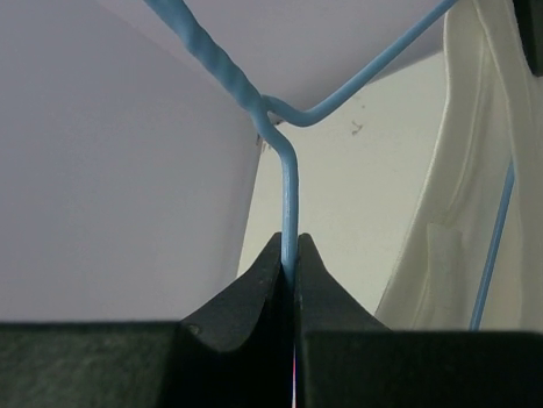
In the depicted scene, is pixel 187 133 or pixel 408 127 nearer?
pixel 408 127

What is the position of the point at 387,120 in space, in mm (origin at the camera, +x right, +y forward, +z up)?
(198, 754, 142)

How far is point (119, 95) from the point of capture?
0.826 m

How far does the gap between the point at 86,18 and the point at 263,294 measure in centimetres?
86.5

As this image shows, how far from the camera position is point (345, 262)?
692mm

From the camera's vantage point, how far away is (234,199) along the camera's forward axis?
3.158ft

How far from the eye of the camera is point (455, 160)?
6.45 inches

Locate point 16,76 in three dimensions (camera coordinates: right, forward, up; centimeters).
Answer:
(-38.4, 71.1, 19.4)

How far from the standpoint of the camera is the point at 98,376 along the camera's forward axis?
0.035 metres

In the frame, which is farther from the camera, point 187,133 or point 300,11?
point 187,133

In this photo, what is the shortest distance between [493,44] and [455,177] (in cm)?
5.4

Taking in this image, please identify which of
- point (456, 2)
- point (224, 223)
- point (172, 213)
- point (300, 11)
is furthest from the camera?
point (224, 223)

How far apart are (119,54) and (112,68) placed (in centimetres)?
3.6

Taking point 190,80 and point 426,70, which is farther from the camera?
point 190,80

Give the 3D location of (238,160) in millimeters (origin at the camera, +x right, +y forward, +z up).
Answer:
(-69, 997, 94)

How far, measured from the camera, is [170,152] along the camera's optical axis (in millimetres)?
875

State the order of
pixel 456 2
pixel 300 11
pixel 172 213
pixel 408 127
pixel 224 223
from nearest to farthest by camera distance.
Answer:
1. pixel 456 2
2. pixel 408 127
3. pixel 300 11
4. pixel 172 213
5. pixel 224 223

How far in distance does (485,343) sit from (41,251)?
28.83 inches

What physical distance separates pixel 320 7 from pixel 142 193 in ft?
1.463

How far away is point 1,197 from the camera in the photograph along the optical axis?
0.659m

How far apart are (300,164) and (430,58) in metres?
0.305

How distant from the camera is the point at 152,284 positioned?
78.8 cm

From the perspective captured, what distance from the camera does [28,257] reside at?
0.663 m
